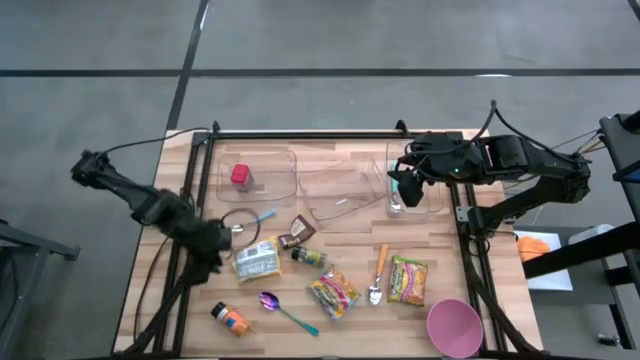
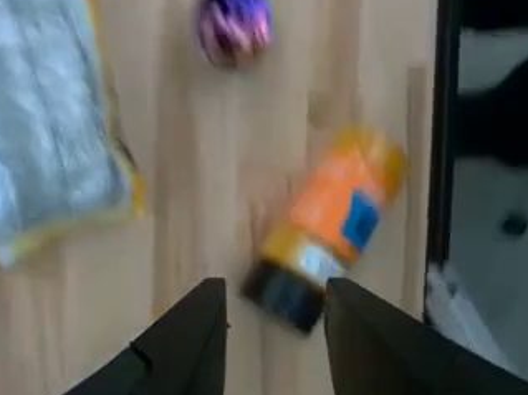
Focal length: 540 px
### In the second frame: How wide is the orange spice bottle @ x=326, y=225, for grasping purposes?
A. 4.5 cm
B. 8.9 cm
A

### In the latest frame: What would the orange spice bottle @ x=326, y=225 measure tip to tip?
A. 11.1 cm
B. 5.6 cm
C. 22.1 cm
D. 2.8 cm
A

